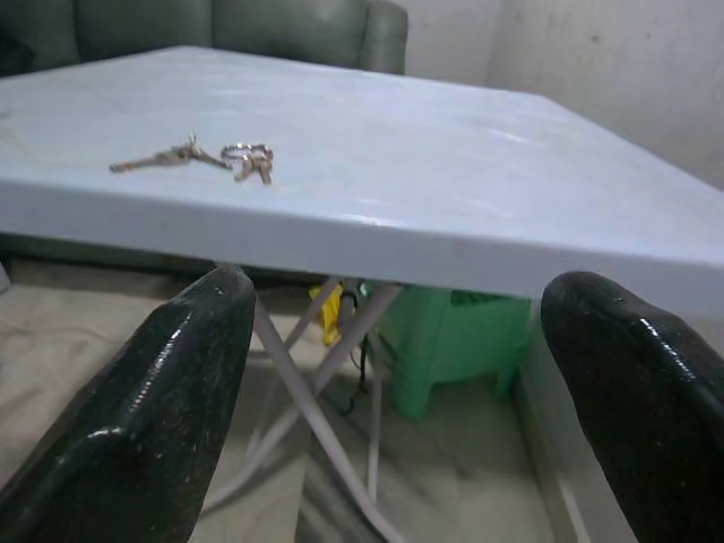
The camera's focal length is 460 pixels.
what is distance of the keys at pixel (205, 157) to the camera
Close to 14.1 in.
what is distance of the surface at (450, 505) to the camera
Close to 35.4 in.
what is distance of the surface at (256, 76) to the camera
Close to 30.2 in.
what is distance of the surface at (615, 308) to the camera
Close to 3.1 in.
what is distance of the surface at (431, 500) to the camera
Close to 35.5 in.
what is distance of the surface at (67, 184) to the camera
Close to 11.7 in.
